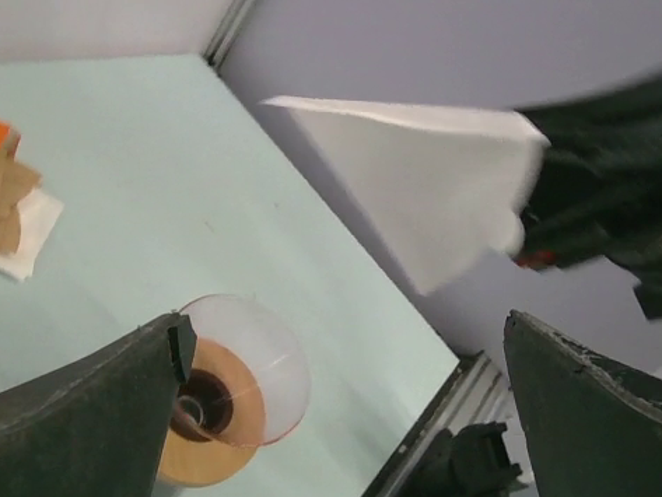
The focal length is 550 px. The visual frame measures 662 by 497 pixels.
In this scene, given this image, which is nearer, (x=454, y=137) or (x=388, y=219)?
(x=454, y=137)

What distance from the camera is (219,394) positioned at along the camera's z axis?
447mm

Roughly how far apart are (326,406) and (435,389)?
216 mm

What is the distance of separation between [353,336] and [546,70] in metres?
0.464

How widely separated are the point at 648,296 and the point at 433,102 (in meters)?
0.595

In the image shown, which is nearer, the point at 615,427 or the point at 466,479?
the point at 615,427

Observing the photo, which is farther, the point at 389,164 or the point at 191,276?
the point at 191,276

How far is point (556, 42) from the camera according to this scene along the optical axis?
2.427ft

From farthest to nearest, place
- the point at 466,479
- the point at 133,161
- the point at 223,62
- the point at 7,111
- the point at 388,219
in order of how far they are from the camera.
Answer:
the point at 223,62 → the point at 133,161 → the point at 7,111 → the point at 466,479 → the point at 388,219

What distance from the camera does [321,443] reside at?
648mm

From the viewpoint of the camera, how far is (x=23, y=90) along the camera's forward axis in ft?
2.316

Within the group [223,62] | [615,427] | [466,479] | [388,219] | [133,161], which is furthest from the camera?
[223,62]

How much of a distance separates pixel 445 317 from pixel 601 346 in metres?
0.255

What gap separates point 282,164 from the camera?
0.937 metres

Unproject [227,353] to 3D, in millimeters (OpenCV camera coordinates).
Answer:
(-83, 85, 443)

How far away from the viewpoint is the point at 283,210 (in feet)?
2.838

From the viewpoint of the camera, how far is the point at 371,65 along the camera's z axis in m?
0.894

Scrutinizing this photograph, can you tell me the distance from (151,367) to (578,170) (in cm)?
19.8

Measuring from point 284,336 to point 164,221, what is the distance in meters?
0.348

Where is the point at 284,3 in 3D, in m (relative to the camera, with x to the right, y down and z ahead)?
(-0.078, -0.417, 0.941)

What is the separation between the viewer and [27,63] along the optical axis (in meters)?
0.735

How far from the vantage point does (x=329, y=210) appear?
3.081ft

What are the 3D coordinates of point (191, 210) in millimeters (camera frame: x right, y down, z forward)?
(-190, -51, 752)
